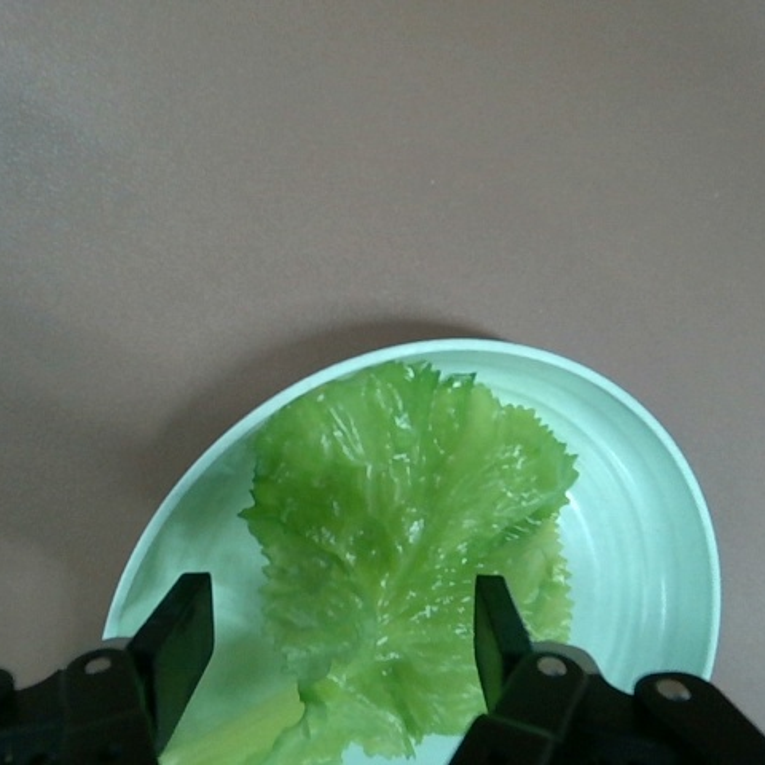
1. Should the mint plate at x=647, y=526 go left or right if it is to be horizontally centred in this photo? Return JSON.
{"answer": "left"}
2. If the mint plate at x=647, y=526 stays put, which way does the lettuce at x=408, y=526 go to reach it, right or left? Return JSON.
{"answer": "right"}
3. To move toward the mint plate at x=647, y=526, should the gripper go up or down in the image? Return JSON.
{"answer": "up"}
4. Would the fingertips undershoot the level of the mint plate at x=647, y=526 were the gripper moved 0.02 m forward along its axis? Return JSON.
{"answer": true}
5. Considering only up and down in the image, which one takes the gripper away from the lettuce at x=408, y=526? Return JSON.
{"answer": "down"}
